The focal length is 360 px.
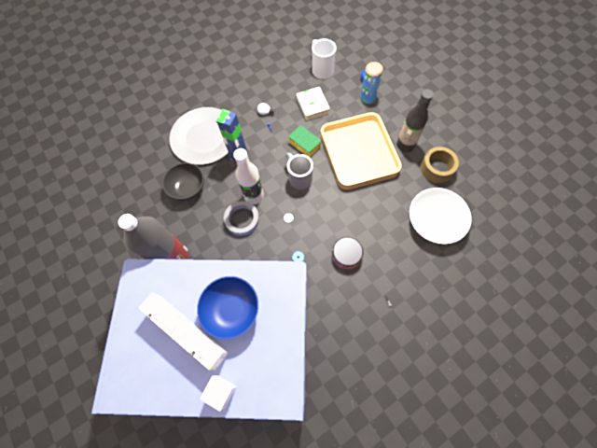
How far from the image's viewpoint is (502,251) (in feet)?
3.311

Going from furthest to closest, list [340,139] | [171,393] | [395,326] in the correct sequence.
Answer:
[340,139]
[395,326]
[171,393]

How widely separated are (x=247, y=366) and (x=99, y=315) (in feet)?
1.659

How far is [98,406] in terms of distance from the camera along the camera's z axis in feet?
2.346

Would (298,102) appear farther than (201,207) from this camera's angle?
Yes

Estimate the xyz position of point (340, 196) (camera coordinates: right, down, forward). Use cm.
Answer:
(13.0, -8.4, 108.8)

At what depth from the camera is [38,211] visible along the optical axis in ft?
3.613

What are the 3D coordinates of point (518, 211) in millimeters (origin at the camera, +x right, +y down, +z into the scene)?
(648, -37, 1053)

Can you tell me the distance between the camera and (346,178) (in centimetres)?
110.7

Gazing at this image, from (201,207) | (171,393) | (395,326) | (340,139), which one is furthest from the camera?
(340,139)

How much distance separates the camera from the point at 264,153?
115.4 centimetres

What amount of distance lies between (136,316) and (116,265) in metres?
0.315

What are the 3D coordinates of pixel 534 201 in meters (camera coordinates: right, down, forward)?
(0.705, -0.068, 1.063)

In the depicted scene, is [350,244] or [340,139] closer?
[350,244]

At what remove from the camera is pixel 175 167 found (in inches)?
43.19

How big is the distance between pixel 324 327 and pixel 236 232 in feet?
1.186

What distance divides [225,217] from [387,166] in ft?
1.723

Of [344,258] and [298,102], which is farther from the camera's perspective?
[298,102]

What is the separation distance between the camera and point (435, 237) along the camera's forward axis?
101.9 centimetres

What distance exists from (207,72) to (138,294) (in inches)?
33.86

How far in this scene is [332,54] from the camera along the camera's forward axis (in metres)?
1.176

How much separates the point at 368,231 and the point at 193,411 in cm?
63.7

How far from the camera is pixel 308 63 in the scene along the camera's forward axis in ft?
4.228
